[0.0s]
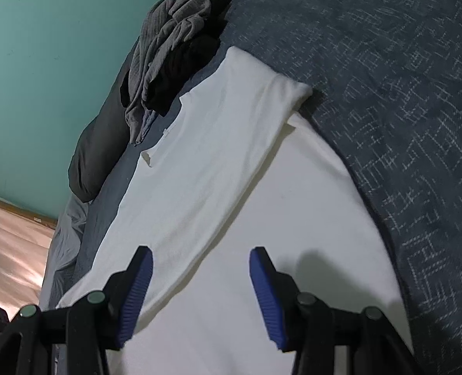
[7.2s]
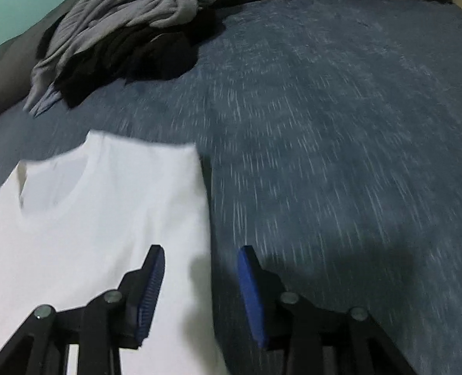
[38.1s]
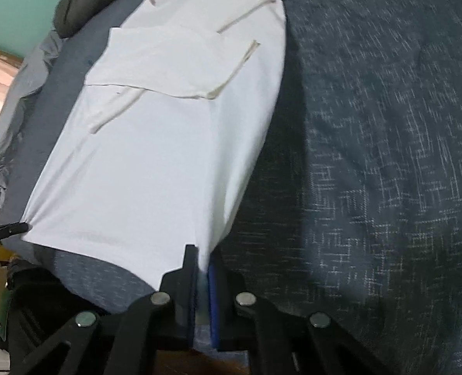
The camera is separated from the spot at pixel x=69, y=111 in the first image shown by 110.3 cm.
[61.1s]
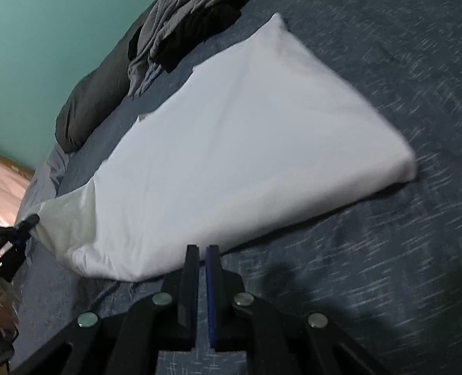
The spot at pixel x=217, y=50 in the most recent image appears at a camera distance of 42.6 cm.
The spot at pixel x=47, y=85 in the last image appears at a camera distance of 107.5 cm.
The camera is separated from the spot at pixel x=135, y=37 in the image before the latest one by 43.6 cm.
